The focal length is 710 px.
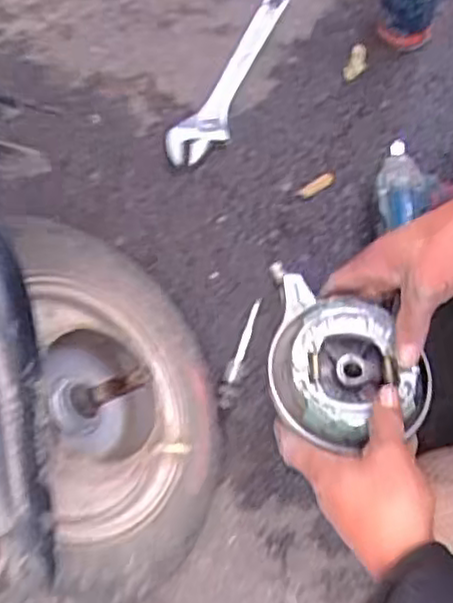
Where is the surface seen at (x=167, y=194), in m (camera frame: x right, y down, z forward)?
(-0.065, -0.120, 0.839)

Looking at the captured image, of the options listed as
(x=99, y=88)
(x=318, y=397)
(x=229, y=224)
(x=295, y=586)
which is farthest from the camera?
(x=99, y=88)

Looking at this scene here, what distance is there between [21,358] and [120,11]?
646 millimetres

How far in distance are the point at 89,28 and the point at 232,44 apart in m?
0.180

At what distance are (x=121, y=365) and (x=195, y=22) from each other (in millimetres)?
495

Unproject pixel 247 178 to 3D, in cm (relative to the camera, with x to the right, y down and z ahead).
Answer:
(2.6, -13.9, 83.4)

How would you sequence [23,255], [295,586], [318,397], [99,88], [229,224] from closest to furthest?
[318,397] → [23,255] → [295,586] → [229,224] → [99,88]

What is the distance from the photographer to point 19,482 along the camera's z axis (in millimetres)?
432

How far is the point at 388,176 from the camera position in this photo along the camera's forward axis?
747 millimetres

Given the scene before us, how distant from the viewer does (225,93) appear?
86.0cm

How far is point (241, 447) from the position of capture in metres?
0.723

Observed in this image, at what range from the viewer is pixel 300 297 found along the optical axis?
1.889 ft

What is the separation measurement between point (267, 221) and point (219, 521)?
13.04 inches

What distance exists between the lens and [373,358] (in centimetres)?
55.9

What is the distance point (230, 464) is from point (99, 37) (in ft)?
1.814

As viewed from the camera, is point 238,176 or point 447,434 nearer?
point 447,434

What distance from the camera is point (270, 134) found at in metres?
0.845

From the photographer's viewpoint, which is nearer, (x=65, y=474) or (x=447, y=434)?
(x=65, y=474)

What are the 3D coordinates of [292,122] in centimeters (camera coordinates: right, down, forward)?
(7.9, -20.7, 84.7)

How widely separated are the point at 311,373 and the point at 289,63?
0.474 m

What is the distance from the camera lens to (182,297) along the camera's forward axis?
79.3 centimetres

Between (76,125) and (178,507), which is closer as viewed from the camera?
(178,507)

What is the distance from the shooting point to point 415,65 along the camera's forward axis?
0.835m
